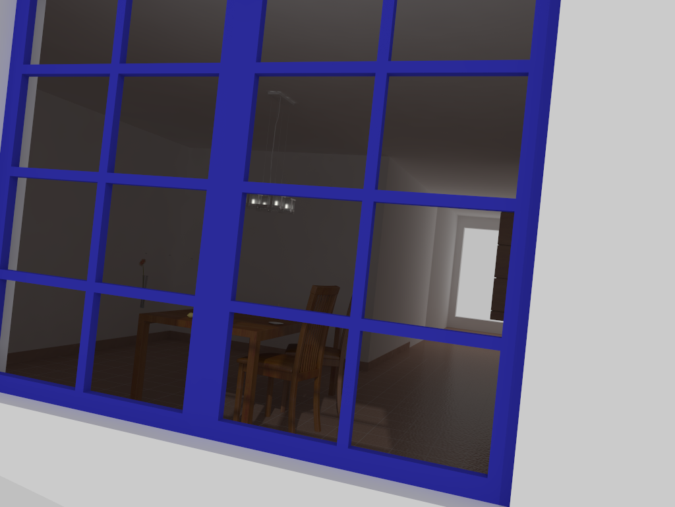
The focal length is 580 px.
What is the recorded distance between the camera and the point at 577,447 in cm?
126

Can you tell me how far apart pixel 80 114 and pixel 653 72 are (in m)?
5.68

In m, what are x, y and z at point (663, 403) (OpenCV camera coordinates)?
(0.68, 0.31, 1.22)

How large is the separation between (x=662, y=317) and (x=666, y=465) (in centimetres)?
30

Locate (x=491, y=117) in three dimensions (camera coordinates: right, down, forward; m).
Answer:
(1.22, -1.08, 4.64)

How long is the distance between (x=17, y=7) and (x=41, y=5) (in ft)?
0.36

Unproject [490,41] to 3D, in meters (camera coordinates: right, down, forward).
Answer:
(0.82, -1.14, 3.14)

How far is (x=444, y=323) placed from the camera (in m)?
12.7

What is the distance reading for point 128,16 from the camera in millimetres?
1812

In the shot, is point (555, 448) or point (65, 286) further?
point (65, 286)

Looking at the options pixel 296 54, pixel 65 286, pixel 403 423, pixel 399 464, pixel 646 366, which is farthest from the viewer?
pixel 403 423

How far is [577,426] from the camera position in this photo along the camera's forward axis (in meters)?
1.27

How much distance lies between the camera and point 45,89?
5.28 metres

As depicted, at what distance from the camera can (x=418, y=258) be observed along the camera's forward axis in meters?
9.08

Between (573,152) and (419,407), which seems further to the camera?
(419,407)

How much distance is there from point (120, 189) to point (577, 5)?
595 centimetres

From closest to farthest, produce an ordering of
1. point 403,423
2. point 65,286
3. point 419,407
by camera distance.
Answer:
point 65,286 < point 403,423 < point 419,407

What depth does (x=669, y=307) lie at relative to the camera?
1220 millimetres

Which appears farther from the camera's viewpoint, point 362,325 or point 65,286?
point 65,286

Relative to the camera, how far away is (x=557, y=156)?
1.30 meters

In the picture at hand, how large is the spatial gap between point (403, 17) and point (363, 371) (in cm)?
451

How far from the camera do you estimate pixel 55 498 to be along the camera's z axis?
1698mm

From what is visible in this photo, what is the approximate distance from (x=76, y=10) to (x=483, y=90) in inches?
101
